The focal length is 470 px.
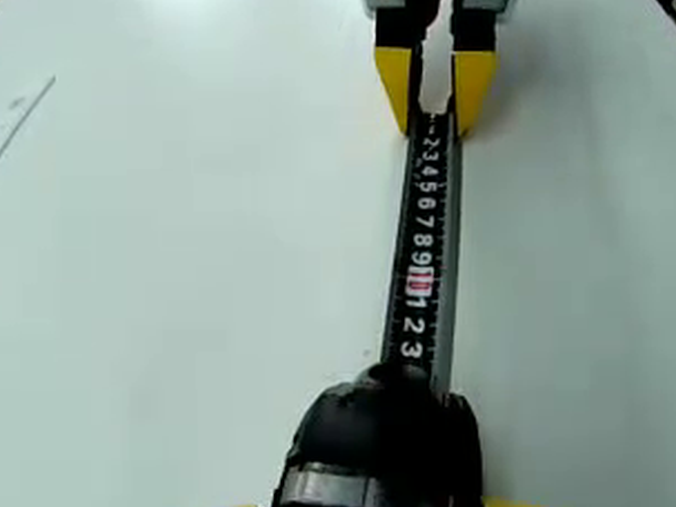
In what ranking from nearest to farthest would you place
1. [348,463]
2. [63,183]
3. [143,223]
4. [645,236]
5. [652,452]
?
1. [348,463]
2. [652,452]
3. [645,236]
4. [143,223]
5. [63,183]

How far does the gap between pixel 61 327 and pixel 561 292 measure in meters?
0.247

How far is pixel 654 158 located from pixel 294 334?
21.5 centimetres

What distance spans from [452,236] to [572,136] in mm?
102

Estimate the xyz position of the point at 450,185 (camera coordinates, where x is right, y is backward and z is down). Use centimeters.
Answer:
(5.3, -22.2, -3.3)

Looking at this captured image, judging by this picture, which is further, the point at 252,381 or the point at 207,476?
the point at 252,381

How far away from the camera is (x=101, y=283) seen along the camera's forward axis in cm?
23.1

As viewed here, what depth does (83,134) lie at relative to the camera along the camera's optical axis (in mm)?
314

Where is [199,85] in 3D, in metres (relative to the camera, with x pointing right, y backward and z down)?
(-0.102, -0.316, -0.120)

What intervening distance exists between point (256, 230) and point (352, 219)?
0.156 feet

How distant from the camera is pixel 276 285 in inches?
8.33

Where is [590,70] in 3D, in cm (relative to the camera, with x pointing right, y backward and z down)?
(16.6, -26.9, -12.6)

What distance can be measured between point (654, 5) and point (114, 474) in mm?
527

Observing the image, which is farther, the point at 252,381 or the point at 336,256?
the point at 336,256

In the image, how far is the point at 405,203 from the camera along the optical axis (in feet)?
0.728

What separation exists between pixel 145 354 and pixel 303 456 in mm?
137

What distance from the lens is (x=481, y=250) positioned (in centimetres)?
20.5

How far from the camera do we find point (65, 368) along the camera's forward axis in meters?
0.206

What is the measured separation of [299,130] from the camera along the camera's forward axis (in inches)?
10.55

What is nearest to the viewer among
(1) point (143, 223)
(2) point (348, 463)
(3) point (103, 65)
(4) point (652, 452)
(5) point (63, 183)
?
(2) point (348, 463)

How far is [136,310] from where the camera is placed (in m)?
0.217

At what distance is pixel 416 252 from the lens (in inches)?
8.07

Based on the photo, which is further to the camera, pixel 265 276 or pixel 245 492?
pixel 265 276
